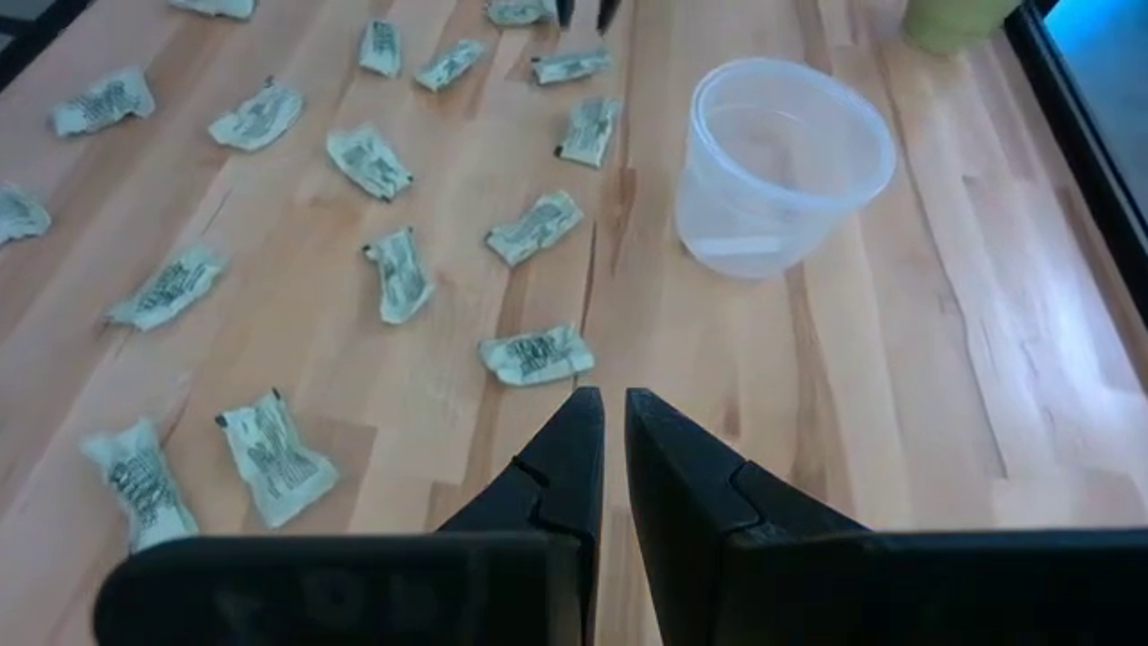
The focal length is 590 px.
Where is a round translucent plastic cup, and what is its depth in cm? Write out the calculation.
Location: (791, 155)
Endpoints: (770, 275), (804, 66)
Size in pixels = sqrt((804 - 770)^2 + (275 - 66)^2) = 212 px
Physical size ≈ 11.4 cm
Depth = focal length * physical size / size in pixels = 590 * 11.4 / 212 = 31.7 cm
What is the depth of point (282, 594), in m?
0.034
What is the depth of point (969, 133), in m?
0.448
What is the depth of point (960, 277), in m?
0.368
